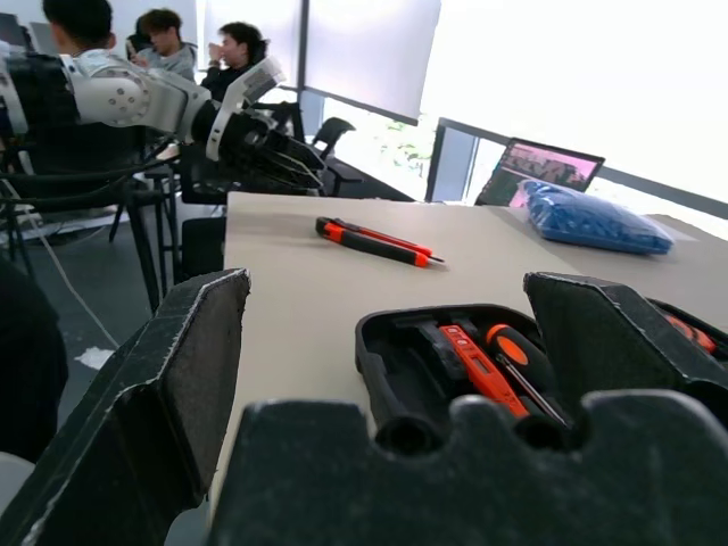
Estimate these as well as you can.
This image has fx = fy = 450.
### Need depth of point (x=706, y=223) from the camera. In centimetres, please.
The camera is 84.5 centimetres from point (x=706, y=223).

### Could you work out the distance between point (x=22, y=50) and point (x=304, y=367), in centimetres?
Just about 35.4 centimetres.

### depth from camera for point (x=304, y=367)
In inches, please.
Roughly 11.6 inches from the viewpoint.

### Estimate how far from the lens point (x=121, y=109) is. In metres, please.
About 0.409 metres.

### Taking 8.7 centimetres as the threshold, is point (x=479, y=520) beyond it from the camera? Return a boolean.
false

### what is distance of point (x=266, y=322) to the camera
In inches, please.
Close to 13.3 inches.

